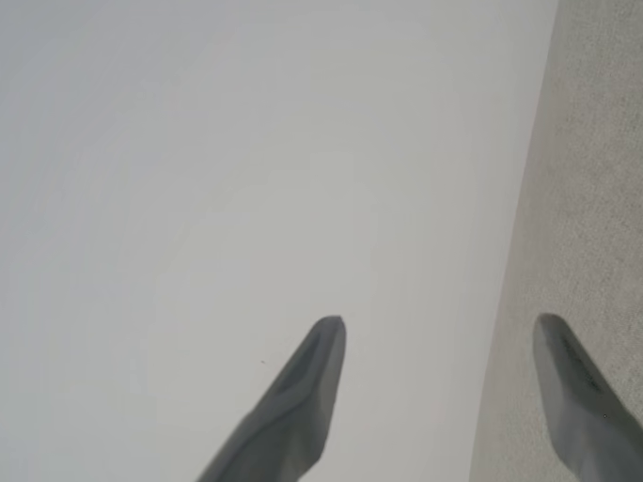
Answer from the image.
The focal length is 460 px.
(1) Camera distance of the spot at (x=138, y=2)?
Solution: 52.9 cm
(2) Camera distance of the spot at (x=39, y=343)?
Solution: 73.4 cm
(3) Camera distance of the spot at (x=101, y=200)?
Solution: 63.2 cm
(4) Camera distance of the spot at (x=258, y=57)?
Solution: 55.1 cm
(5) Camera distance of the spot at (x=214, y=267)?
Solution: 66.2 cm
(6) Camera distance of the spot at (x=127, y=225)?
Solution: 64.2 cm
